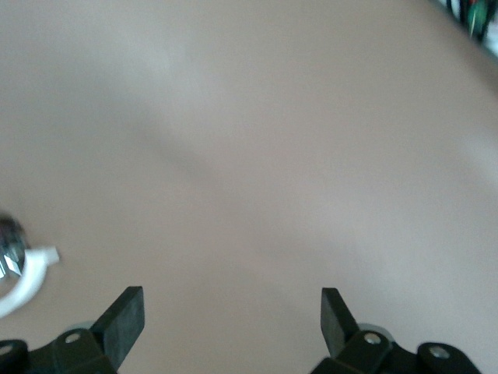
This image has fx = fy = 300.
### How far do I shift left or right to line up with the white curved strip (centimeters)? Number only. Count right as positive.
-26.8

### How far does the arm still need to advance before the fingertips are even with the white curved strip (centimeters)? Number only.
22.3

